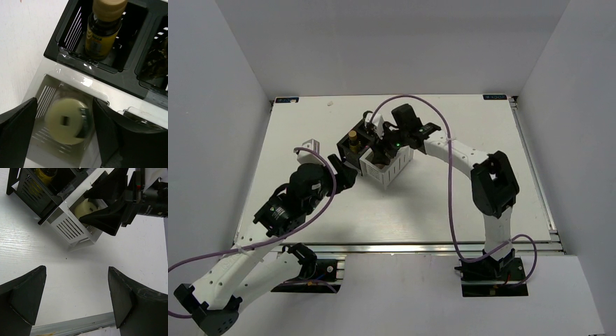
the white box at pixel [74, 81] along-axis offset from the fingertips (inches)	0.6
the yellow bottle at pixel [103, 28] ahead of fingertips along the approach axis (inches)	2.1
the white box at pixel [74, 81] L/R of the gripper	right
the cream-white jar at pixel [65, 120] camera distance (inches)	5.5
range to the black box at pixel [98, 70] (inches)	5.7
